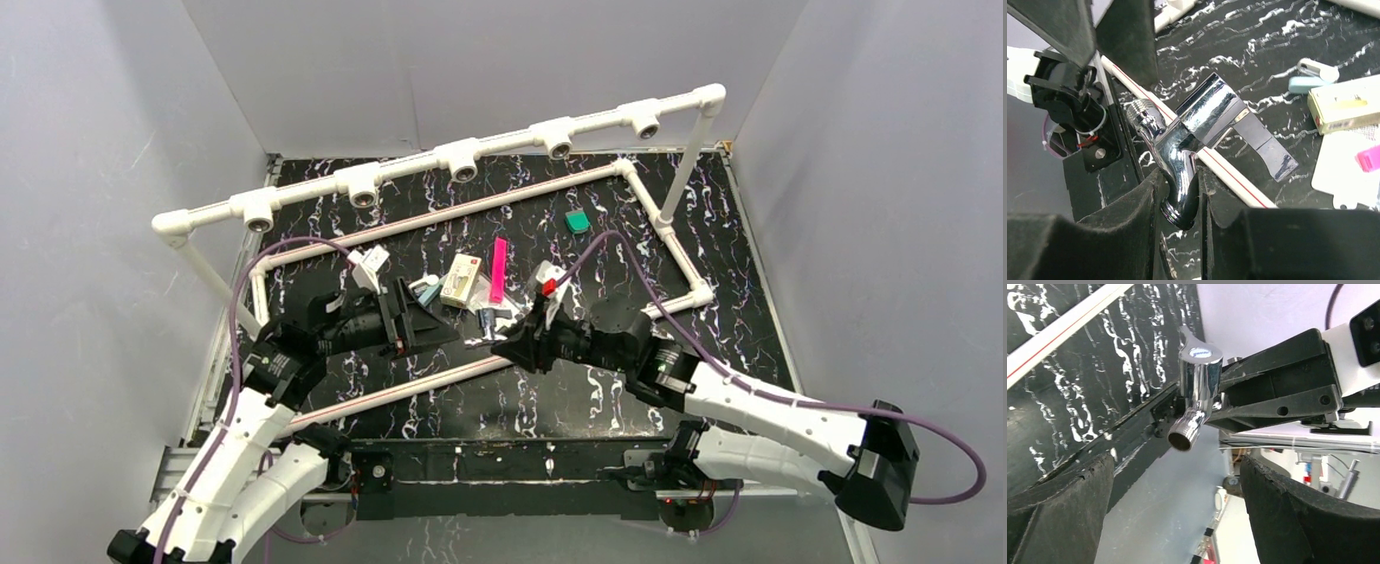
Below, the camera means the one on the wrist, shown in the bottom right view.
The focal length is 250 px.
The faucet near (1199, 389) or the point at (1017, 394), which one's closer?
the faucet near (1199, 389)
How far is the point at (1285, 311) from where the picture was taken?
0.68m
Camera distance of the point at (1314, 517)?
0.07m
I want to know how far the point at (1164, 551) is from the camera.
0.60m
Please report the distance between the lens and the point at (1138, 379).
0.49m
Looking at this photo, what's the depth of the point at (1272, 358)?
0.21m
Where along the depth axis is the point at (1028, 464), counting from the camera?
0.30m
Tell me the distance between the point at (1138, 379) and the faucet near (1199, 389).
0.35m
